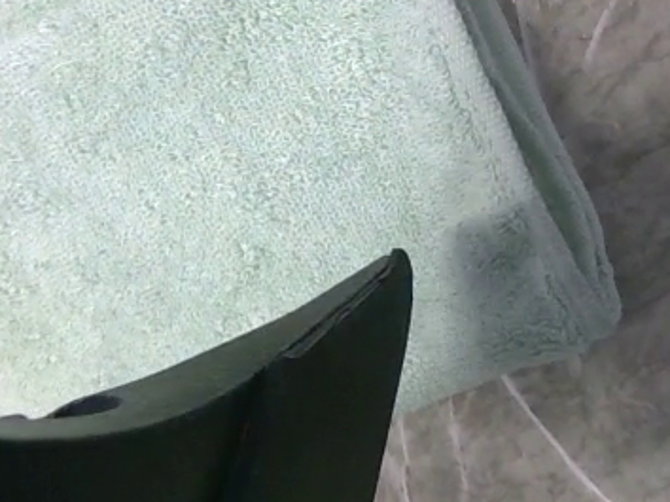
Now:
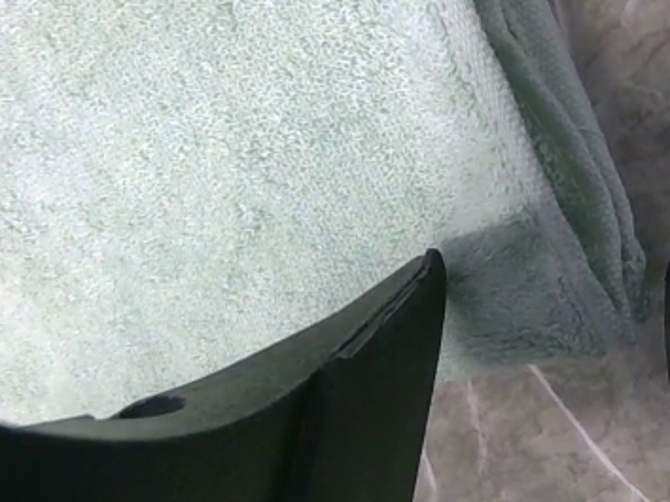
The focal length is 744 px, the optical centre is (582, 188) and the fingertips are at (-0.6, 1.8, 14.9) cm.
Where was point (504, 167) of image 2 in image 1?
[497, 180]
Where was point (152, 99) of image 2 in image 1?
[162, 151]
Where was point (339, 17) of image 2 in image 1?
[346, 67]
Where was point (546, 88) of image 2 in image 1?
[526, 118]
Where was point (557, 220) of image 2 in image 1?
[545, 220]
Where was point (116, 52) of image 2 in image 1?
[132, 109]
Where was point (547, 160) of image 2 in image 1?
[533, 172]
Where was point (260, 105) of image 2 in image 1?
[268, 149]
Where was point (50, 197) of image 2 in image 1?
[45, 255]
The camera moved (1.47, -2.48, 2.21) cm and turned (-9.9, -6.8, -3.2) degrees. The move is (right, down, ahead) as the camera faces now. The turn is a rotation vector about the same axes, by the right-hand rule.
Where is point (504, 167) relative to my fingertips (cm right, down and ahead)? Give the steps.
In image 1: (497, 180)
Lens distortion: small
Corrected for the turn = (497, 180) rotated by (9.9, 6.8, 3.2) degrees = (589, 48)
Shift in y = 48 - 167 = -119 px
Pixels from centre = 48 - 188 = -140 px
Depth = (focal length * move down - pixels from centre * move ahead) / shift = (744 * (-2.48) - (-140) * 2.21) / (-119) = (-1845.12 - (-309.4)) / (-119) = -1535.72 / (-119) = 12.9 cm
Right of the camera = (x - centre x) * depth / focal length = (504 - 582) * 12.9 / 744 = -1.4 cm
Down from the camera = (y - centre y) * depth / focal length = (167 - 188) * 12.9 / 744 = -0.4 cm
Offset = (right, down, depth) - fingertips = (-1.4, -0.4, 12.9) - (-0.6, 1.8, 14.9) = (-0.8, -2.2, -2.0) cm
Between the fingers? no
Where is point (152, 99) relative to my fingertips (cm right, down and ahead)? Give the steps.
In image 1: (162, 151)
Lens distortion: small
Corrected for the turn = (162, 151) rotated by (9.9, 6.8, 3.2) degrees = (269, 5)
Shift in x = 269 - 152 = 117 px
Pixels from centre = 269 - 582 = -313 px
Depth = (focal length * move right - pixels from centre * move ahead) / shift = (744 * 1.47 - (-313) * 2.21) / 117 = (1093.68 - (-691.73)) / 117 = 1785.41 / 117 = 15.3 cm
Right of the camera = (x - centre x) * depth / focal length = (152 - 582) * 15.3 / 744 = -8.8 cm
Down from the camera = (y - centre y) * depth / focal length = (99 - 188) * 15.3 / 744 = -1.8 cm
Offset = (right, down, depth) - fingertips = (-8.8, -1.8, 15.3) - (-0.6, 1.8, 14.9) = (-8.2, -3.6, 0.4) cm
Between the fingers? no
